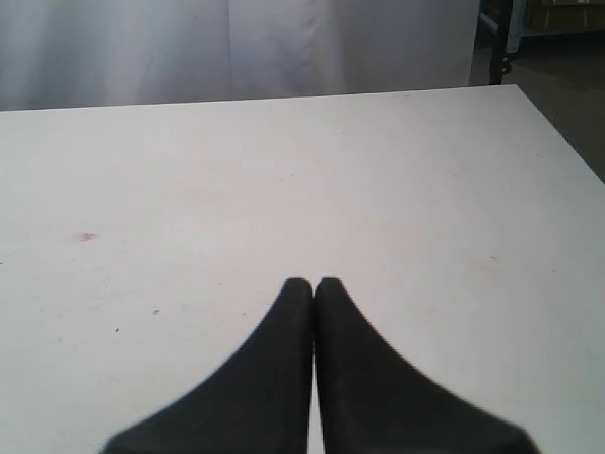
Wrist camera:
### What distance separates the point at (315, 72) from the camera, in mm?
752

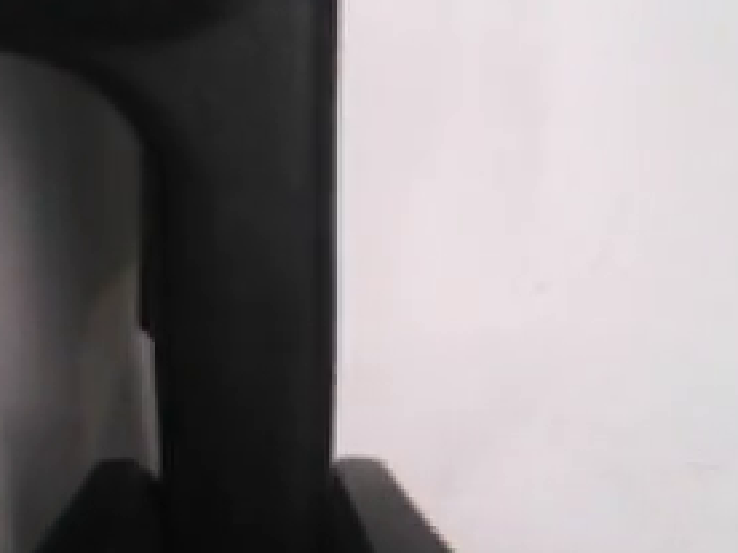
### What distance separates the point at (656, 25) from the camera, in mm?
150

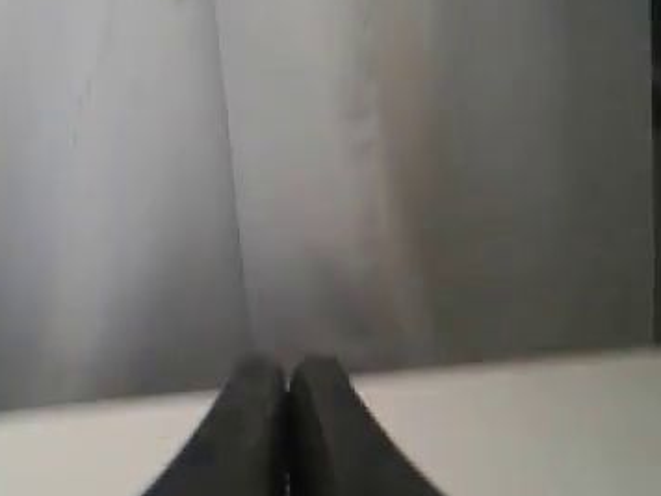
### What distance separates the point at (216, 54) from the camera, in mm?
751

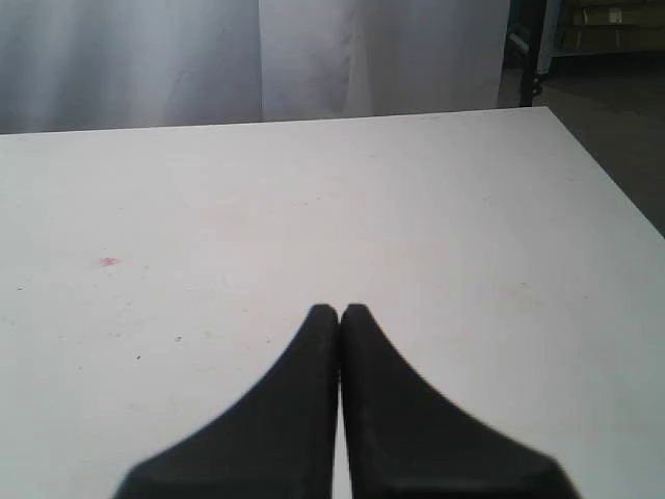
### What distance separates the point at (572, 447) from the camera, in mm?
283

